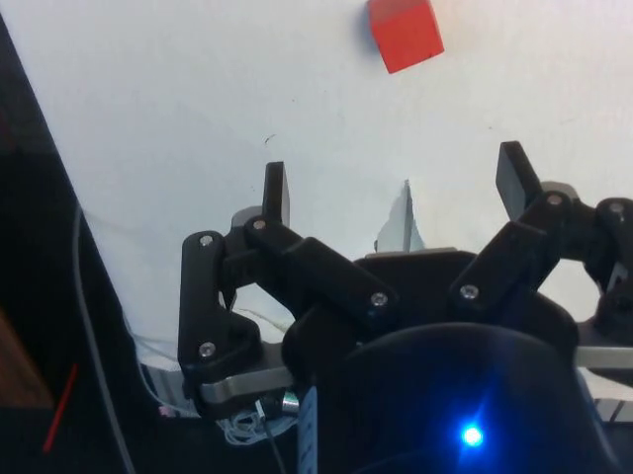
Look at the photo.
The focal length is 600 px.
Prompt: Distance between the spot at pixel 101,115 and the red cube at 405,33 please
Report lengths in inches.
Response: It's about 12.7 inches.

Prompt: Does the spot at pixel 66,350 appear deeper in the image than the red cube at 405,33?
Response: Yes.

Prompt: Is the spot at pixel 3,248 in excess of 69 inches from the lens?
Response: No.

